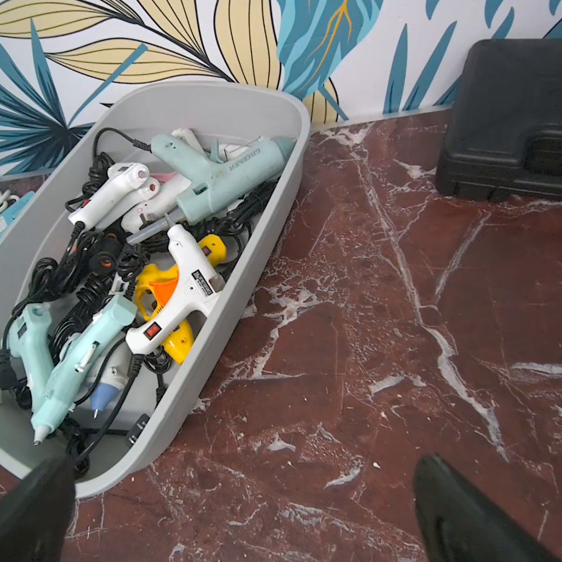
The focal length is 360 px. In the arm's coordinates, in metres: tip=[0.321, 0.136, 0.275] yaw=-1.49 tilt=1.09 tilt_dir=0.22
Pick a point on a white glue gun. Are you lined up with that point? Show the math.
White glue gun: pixel (201, 285)
Going straight down, the gripper lands at: (325, 519)
Offset right in the picture ≈ -0.096 m
Offset up in the picture ≈ 0.187 m
Picture right, in the arm's axes = (cos(yaw), sin(yaw)) = (cos(-1.49), sin(-1.49)) = (0.081, -0.997)
Picture up, in the arm's axes = (-sin(yaw), cos(yaw)) = (0.997, 0.081)
Move = offset right · picture right + offset up · picture up = -0.096 · (0.081, -0.997) + 0.187 · (0.997, 0.081) = (0.179, 0.111) m
Goal = tip + move = (0.321, 0.136) + (0.179, 0.111) = (0.500, 0.247) m
Distance to move = √(0.179² + 0.111²) = 0.211 m
Lined up (within 0.02 m)? 0.211 ≥ 0.02, so no
